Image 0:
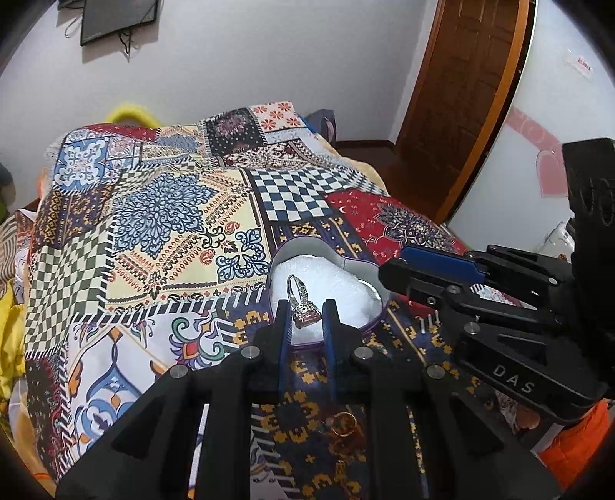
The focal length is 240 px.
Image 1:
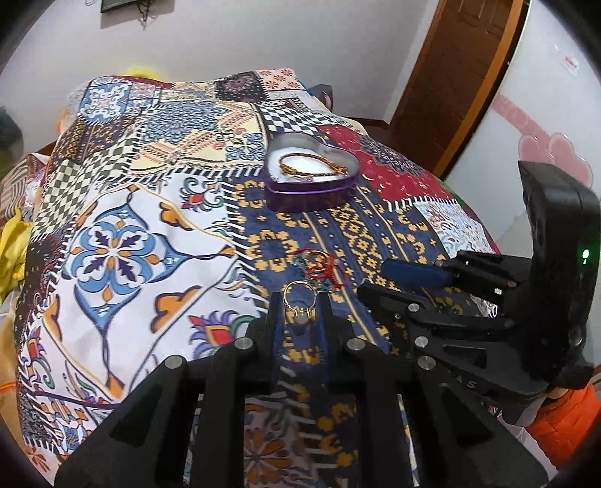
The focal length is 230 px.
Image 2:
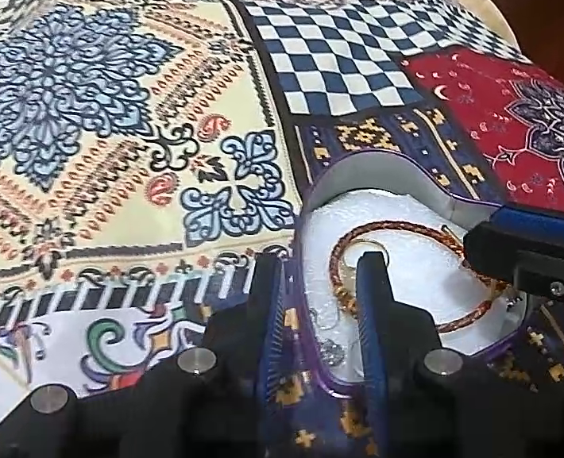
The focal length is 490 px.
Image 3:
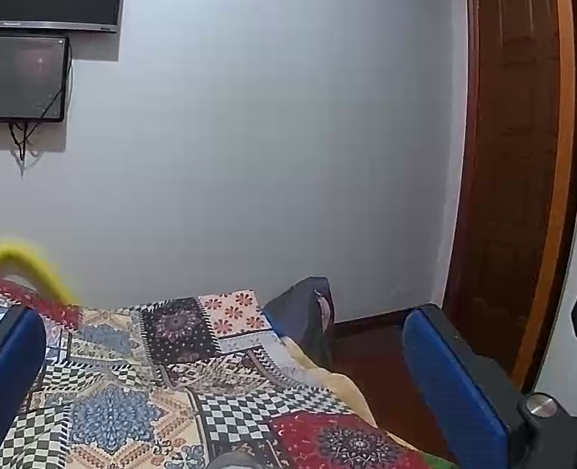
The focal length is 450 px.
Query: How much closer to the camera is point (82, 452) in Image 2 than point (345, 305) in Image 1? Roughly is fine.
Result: 9 cm
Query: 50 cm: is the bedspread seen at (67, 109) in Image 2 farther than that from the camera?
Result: no
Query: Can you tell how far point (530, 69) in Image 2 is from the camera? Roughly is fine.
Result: approximately 32 cm
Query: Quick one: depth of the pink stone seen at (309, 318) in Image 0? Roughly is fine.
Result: approximately 15 cm
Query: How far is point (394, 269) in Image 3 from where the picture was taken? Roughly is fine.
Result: approximately 229 cm
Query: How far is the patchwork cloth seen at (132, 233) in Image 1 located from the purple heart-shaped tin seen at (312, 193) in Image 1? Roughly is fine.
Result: approximately 15 cm
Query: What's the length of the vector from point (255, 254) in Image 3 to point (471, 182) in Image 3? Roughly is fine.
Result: approximately 118 cm
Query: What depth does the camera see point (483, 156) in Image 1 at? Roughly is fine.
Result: approximately 81 cm
